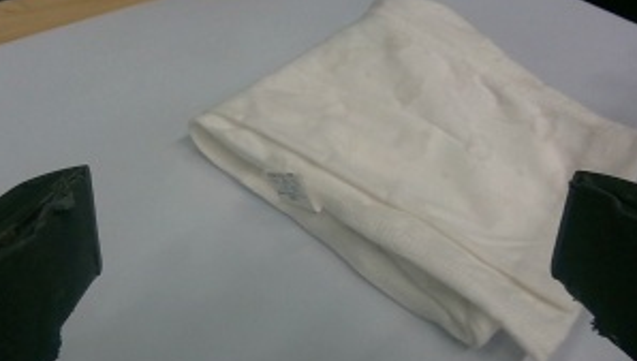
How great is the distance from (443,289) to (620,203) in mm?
112

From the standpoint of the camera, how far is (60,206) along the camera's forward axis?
0.231 ft

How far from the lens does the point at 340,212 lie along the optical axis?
19.4 centimetres

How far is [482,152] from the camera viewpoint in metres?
0.217

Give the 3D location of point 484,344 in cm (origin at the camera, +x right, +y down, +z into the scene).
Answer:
(6.3, 6.3, 18.3)

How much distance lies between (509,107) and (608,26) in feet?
0.663

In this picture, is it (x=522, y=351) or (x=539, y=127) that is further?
(x=539, y=127)

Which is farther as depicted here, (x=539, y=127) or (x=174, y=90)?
(x=174, y=90)

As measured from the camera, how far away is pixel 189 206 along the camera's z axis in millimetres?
208

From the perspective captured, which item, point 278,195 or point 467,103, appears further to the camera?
point 467,103

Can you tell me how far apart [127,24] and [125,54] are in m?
0.036

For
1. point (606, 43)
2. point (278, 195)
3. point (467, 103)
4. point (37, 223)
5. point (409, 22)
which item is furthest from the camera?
point (606, 43)

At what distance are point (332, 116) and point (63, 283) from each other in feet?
0.555

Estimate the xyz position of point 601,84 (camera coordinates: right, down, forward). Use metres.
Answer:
(0.182, -0.062, 0.311)

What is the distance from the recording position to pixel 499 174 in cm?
21.4

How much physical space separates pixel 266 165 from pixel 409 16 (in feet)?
0.415

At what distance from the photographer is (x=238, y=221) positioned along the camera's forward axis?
0.678 feet

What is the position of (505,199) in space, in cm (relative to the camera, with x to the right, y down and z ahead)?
(8.1, 0.8, 20.8)

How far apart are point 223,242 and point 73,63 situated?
0.160m

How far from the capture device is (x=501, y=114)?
0.230 m

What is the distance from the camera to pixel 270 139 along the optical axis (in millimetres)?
211

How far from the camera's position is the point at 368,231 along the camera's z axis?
189 millimetres

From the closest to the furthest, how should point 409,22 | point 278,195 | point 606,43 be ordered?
point 278,195 < point 409,22 < point 606,43
